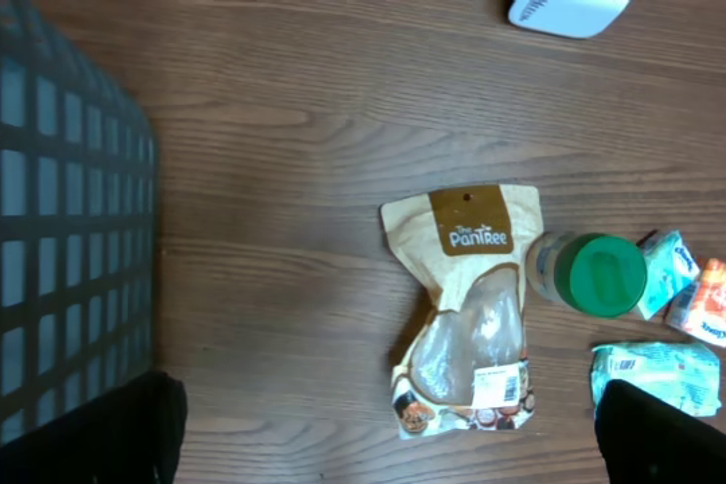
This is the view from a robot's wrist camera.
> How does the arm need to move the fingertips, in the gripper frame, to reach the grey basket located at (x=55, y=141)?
left by 154 mm, up by 26 mm, forward by 131 mm
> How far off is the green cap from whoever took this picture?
approx. 340 mm
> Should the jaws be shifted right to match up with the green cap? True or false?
true
